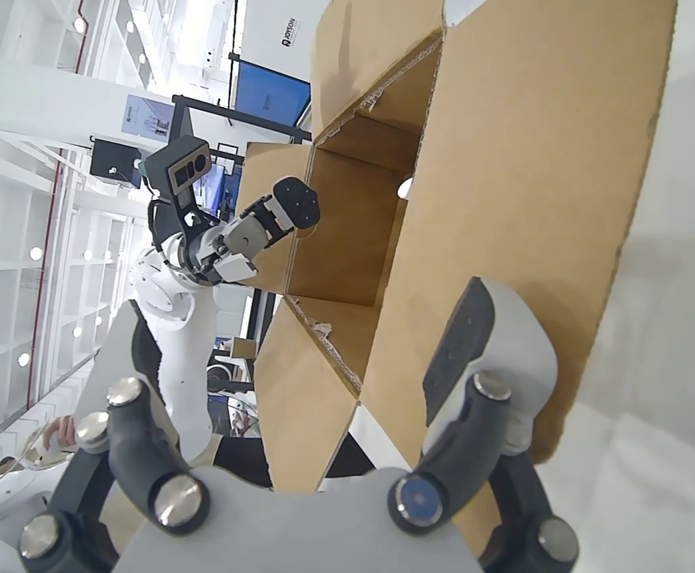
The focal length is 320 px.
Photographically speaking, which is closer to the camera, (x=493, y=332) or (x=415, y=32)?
(x=493, y=332)

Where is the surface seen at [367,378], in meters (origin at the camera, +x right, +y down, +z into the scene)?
(0.011, 0.059, 0.209)

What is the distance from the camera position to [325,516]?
59 mm

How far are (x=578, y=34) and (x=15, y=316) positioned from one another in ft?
19.226

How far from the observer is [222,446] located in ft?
3.198

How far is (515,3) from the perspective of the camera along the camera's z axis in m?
0.129

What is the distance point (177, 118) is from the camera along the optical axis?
2.582 ft

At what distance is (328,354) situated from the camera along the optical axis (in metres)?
0.287

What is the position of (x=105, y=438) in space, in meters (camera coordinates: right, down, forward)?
(-0.055, 0.035, 0.069)

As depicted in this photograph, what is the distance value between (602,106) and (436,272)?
0.091 m

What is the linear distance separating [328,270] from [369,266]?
68 mm

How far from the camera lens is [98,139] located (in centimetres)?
285.1

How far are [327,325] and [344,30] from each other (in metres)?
0.296

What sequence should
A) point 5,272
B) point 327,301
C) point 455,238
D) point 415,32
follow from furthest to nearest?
point 5,272, point 327,301, point 415,32, point 455,238

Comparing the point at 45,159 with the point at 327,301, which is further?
the point at 45,159

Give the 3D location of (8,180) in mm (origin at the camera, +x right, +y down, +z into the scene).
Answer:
(-4211, -1292, 3351)

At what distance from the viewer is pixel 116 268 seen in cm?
519.7

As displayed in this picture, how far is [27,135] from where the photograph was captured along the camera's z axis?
2619 mm

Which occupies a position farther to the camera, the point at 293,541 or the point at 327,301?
the point at 327,301

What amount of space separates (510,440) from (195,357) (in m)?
0.470

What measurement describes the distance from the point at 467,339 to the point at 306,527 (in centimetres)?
5.7

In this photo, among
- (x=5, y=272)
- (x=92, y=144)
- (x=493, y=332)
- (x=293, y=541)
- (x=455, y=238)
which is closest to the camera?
(x=293, y=541)

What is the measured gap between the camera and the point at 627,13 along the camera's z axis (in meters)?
0.091
